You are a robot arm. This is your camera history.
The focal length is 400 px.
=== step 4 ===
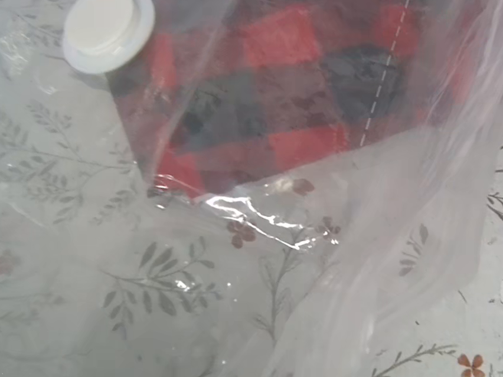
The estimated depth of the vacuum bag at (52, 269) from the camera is 9.0 inches.
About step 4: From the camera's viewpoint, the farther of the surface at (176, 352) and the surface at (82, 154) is the surface at (82, 154).
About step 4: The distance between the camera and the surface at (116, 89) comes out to 10.3 inches.
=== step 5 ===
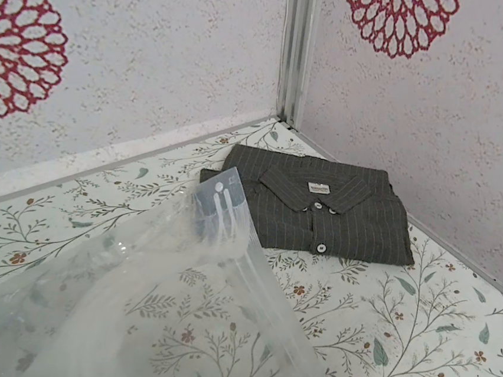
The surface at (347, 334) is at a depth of 16.9 inches.
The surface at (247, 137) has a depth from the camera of 28.7 inches.
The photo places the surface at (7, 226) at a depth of 21.0 inches.
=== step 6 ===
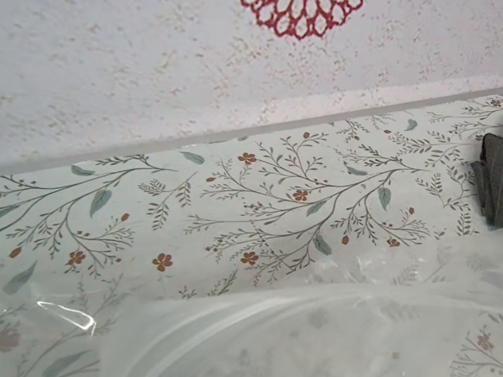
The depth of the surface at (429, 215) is 14.8 inches.
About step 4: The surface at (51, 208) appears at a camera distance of 9.6 inches.
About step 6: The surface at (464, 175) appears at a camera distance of 16.2 inches.
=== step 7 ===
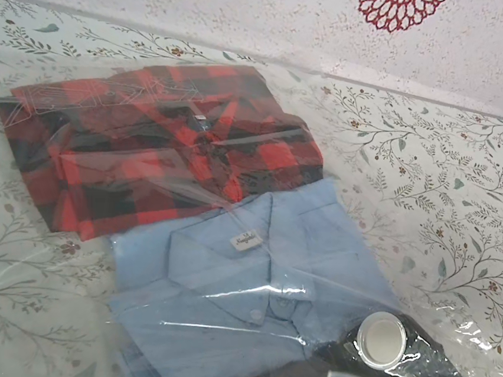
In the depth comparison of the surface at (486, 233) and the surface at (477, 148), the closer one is the surface at (486, 233).
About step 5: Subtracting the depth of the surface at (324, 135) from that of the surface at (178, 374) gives -15.9 inches.
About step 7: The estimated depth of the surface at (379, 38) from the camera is 26.8 inches.
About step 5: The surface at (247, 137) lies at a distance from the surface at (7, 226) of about 14.2 inches.
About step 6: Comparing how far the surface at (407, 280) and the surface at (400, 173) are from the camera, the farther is the surface at (400, 173).
